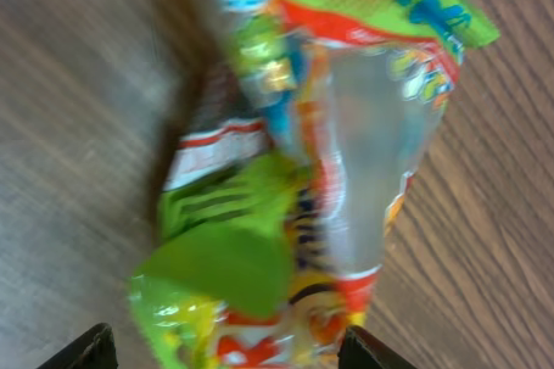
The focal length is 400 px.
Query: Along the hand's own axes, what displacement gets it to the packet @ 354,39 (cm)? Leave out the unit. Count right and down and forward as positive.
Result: (+3.4, -6.7, +4.0)
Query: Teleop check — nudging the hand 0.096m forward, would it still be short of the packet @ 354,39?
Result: no
